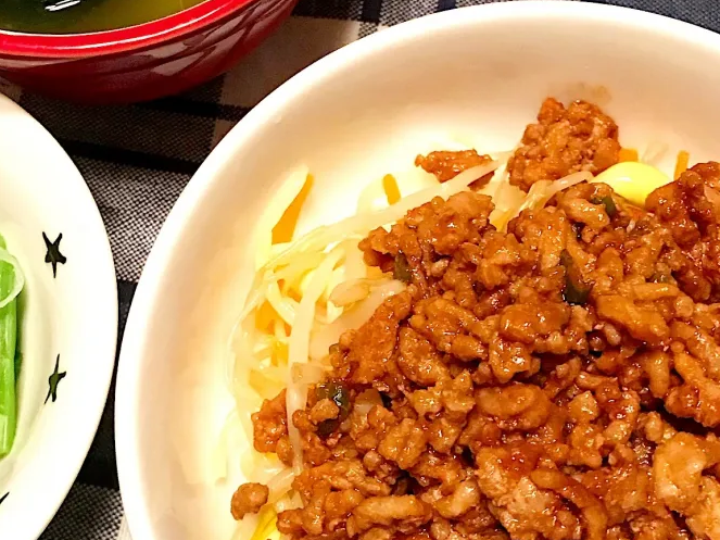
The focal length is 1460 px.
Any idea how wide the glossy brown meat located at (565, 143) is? 0.018 m
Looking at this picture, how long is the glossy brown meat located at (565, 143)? 0.026 m
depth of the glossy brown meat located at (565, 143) 0.327 m
